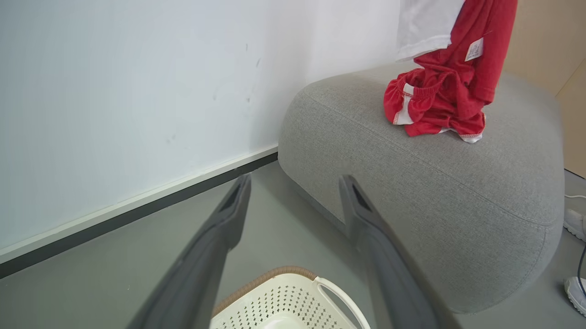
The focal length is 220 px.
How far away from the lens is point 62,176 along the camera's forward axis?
382 millimetres

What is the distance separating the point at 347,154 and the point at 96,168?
1.608 feet

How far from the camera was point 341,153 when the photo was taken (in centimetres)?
44.0

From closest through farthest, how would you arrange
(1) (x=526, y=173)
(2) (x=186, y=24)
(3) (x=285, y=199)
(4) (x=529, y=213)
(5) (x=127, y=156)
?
1. (4) (x=529, y=213)
2. (1) (x=526, y=173)
3. (2) (x=186, y=24)
4. (5) (x=127, y=156)
5. (3) (x=285, y=199)

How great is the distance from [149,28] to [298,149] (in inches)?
13.97

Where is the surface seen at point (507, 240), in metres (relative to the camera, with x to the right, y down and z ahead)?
(0.306, 0.095, 0.304)

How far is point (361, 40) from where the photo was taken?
73.5cm

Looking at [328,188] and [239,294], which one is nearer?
[239,294]

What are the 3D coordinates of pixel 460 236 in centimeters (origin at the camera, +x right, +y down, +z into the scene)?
(25.7, 9.5, 33.4)

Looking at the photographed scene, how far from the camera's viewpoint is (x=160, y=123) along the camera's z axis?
0.455m

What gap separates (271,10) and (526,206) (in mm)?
593

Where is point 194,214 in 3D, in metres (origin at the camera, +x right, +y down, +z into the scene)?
(-0.262, 0.105, 0.578)

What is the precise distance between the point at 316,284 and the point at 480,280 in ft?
0.848

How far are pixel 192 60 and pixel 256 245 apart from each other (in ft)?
1.418

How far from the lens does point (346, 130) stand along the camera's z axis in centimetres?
43.1

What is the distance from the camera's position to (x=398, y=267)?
7.0cm

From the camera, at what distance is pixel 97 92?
0.356m

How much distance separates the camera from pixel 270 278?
366mm

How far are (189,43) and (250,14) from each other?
0.145 m

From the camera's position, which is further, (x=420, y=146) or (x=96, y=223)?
(x=96, y=223)

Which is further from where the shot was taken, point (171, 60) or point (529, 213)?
point (171, 60)

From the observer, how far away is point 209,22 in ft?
1.356

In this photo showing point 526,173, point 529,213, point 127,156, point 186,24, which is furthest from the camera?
point 127,156
